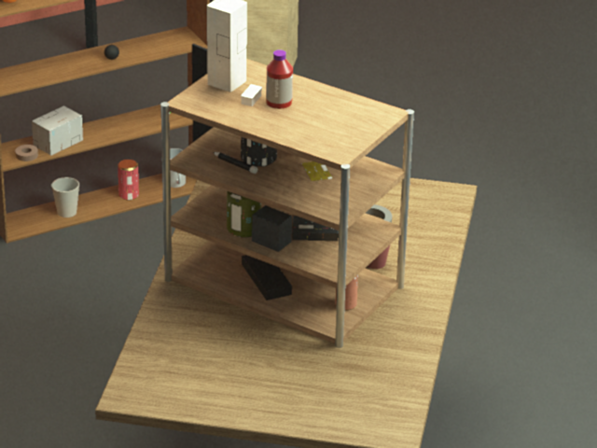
I want to know how far the box @ x=312, y=231 is from the camera.
A. 497 centimetres B. 1939 centimetres C. 251 centimetres D. 981 centimetres
A

Depth reading at the block @ x=251, y=95?
A. 486 centimetres B. 984 centimetres
A

Checking: how far is pixel x=201, y=105 from my camera right now?
A. 251 centimetres B. 486 centimetres
B

Given 300 centimetres, is the bottle @ x=279, y=81 nearer the camera than that?
A. Yes B. No
B

